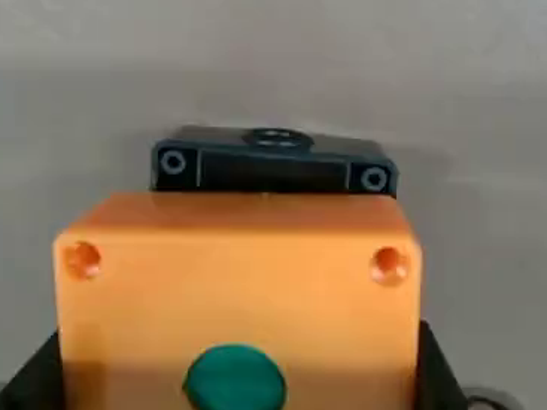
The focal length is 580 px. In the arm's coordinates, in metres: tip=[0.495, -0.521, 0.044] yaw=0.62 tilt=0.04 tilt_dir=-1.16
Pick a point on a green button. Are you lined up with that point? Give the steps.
Green button: at (236, 383)
Where the gripper would land: (249, 334)
Gap right in the picture: about 0.000 m
Gap up in the picture: about 0.005 m (measured in the arm's xy plane; from this camera angle, the point appears below the landing spot)
Picture right, in the arm's axes = (cos(yaw), sin(yaw)) = (cos(0.62), sin(0.62)) = (0.814, 0.581)
Picture up, in the arm's axes = (-sin(yaw), cos(yaw)) = (-0.581, 0.814)
Move = gap right * picture right + gap up * picture up = 0.000 * (0.814, 0.581) + 0.005 * (-0.581, 0.814) = (-0.003, 0.004) m
New position = tip + move = (0.495, -0.521) + (-0.003, 0.004) = (0.492, -0.517) m
Distance to move = sqrt((-0.003)^2 + 0.004^2) = 0.005 m
Lined up (within 0.02 m)? 0.005 < 0.02, so yes
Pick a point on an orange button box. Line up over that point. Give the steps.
Orange button box: at (236, 346)
Where the gripper would land: (249, 334)
Gap right in the picture: about 0.001 m
Gap up in the picture: about 0.013 m (measured in the arm's xy plane; from this camera angle, the point appears below the landing spot)
Picture right, in the arm's axes = (cos(yaw), sin(yaw)) = (cos(0.62), sin(0.62)) = (0.814, 0.581)
Picture up, in the arm's axes = (-sin(yaw), cos(yaw)) = (-0.581, 0.814)
Move = gap right * picture right + gap up * picture up = 0.001 * (0.814, 0.581) + 0.013 * (-0.581, 0.814) = (-0.007, 0.011) m
New position = tip + move = (0.495, -0.521) + (-0.007, 0.011) = (0.488, -0.510) m
Distance to move = sqrt((-0.007)^2 + 0.011^2) = 0.013 m
Lined up to begin with (within 0.02 m)? 0.013 < 0.02, so yes
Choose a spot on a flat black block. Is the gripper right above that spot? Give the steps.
Flat black block: at (273, 163)
Where the gripper would land: (249, 334)
Gap right in the picture: about 0.007 m
Gap up in the picture: about 0.044 m
Picture right, in the arm's axes = (cos(yaw), sin(yaw)) = (cos(0.62), sin(0.62)) = (0.814, 0.581)
Picture up, in the arm's axes = (-sin(yaw), cos(yaw)) = (-0.581, 0.814)
Move = gap right * picture right + gap up * picture up = 0.007 * (0.814, 0.581) + 0.044 * (-0.581, 0.814) = (-0.020, 0.040) m
New position = tip + move = (0.495, -0.521) + (-0.020, 0.040) = (0.475, -0.481) m
Distance to move = sqrt((-0.020)^2 + 0.040^2) = 0.045 m
Lined up (within 0.02 m)? 0.045 >= 0.02, so no
